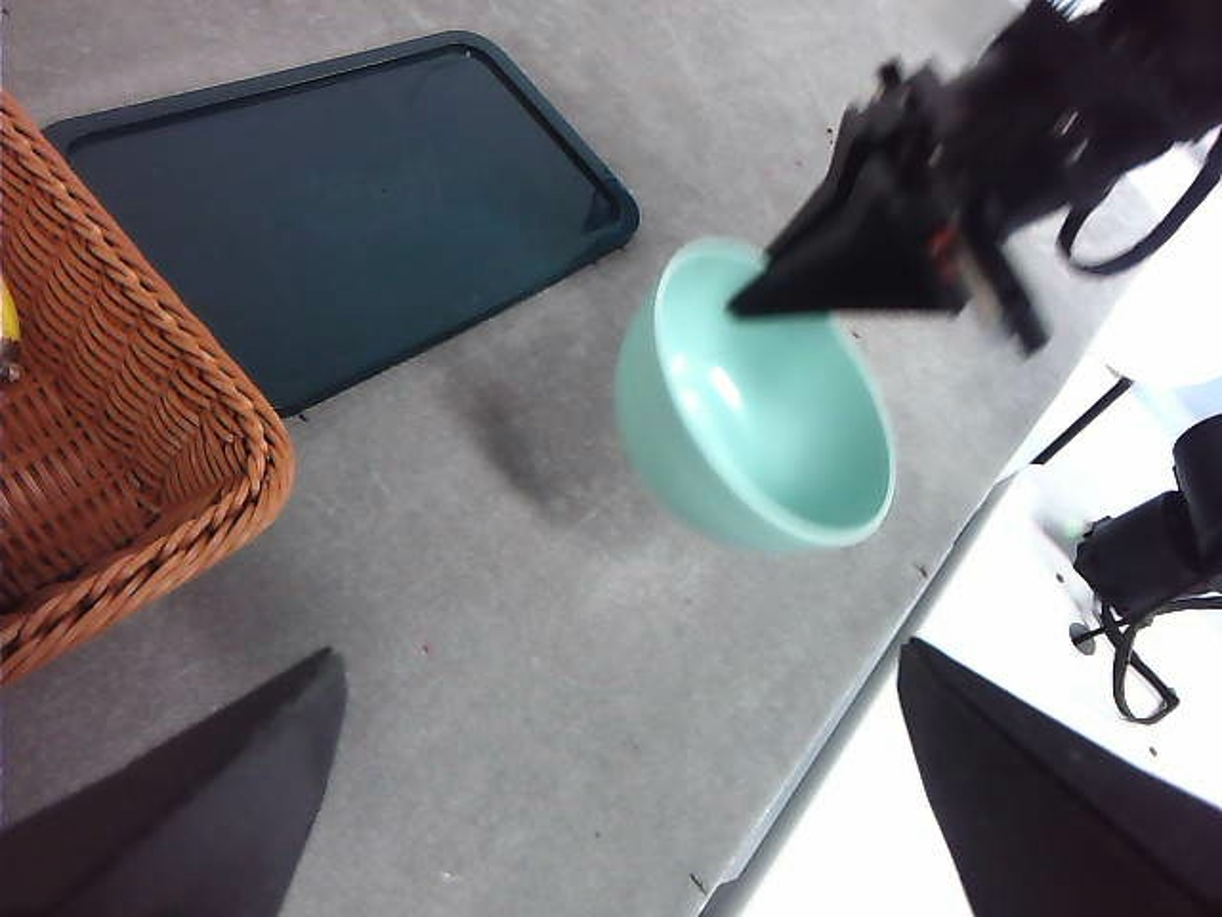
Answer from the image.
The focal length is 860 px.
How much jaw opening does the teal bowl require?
Around 0.119 m, I'd say.

